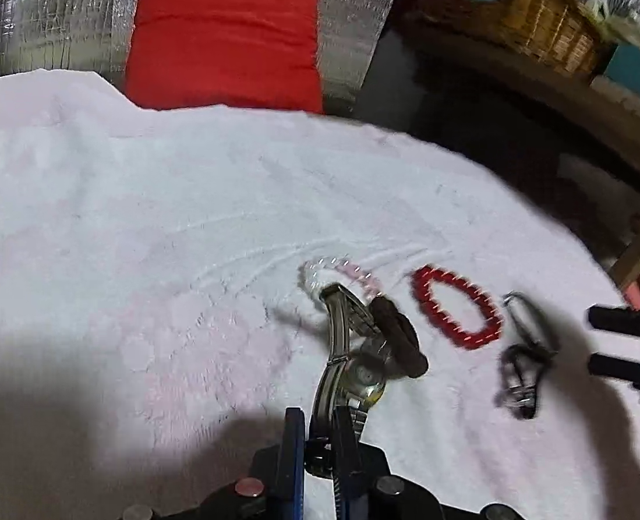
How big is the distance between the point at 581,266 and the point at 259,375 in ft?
1.571

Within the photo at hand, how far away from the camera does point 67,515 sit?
0.264 ft

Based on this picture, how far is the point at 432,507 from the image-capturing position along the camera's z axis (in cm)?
5.8

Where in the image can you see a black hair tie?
(522, 384)

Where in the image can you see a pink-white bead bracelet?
[339, 275]

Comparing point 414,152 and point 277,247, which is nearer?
point 277,247

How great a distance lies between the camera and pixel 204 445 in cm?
12.0

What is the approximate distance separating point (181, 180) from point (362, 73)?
2.646 feet

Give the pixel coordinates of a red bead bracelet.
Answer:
(455,305)

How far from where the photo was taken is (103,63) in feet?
2.110

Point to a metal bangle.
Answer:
(524,308)

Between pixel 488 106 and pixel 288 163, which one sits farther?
pixel 488 106

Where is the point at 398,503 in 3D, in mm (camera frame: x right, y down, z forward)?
(17, 50, 60)

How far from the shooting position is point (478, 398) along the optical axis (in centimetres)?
17.2

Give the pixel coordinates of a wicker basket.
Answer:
(515,13)

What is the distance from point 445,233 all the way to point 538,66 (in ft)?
1.592

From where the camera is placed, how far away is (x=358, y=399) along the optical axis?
123mm

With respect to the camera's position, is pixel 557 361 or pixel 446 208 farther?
pixel 446 208

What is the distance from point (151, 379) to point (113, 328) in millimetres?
36

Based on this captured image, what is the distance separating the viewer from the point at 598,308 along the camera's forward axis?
19.1 centimetres

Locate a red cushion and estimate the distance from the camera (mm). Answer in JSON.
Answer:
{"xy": [225, 43], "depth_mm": 592}

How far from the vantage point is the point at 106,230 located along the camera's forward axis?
0.667 ft

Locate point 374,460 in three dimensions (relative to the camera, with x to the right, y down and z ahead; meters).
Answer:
(0.014, 0.051, 0.080)
